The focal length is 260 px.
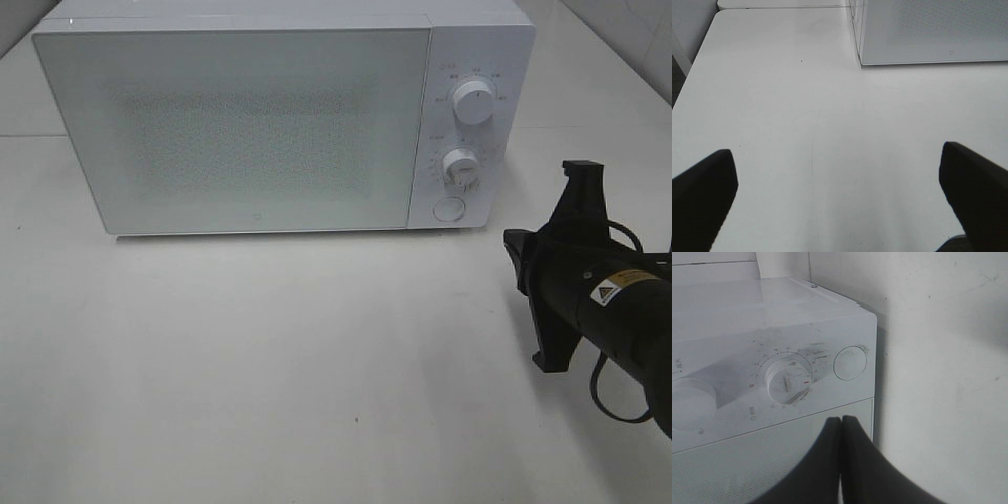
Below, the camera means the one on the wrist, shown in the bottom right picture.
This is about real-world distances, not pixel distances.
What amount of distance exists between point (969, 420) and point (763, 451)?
7.13 inches

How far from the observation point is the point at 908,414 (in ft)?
0.848

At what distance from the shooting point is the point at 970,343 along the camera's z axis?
0.176 metres

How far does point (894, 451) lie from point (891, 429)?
0.027 m

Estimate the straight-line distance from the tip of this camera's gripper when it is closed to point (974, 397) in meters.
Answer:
0.111

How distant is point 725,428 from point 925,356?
0.179 meters

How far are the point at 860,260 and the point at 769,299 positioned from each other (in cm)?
11.0

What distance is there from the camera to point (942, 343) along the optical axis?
0.199 metres

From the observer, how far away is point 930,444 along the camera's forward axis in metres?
0.235

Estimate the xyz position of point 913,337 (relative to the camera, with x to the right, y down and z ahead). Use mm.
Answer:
(64, -26, 228)

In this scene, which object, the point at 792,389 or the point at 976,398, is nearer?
the point at 976,398

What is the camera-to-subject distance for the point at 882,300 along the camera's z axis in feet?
0.862

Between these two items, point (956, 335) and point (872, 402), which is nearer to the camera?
point (956, 335)

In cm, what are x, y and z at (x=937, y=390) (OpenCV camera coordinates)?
(7.9, 1.9, 21.4)

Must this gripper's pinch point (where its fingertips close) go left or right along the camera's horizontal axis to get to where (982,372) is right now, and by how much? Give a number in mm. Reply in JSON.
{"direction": "right", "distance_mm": 92}

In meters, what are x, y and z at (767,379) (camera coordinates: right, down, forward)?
(-0.058, 0.009, 0.212)

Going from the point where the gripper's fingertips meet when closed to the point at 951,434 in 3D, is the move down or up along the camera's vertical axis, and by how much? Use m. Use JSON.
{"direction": "down", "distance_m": 0.021}

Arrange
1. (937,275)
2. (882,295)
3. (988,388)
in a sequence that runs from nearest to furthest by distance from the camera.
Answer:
(988,388), (937,275), (882,295)

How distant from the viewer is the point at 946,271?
0.183 m

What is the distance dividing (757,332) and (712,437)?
9.9cm

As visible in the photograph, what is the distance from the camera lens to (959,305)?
17.8 cm

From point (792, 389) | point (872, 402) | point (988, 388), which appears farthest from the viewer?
point (872, 402)

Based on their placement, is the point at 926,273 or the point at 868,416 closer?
the point at 926,273

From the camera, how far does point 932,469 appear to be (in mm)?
241

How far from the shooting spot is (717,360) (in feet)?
0.656

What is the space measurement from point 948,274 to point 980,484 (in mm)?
150

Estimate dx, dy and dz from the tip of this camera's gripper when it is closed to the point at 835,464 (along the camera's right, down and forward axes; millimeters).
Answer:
(-1, -2, -41)
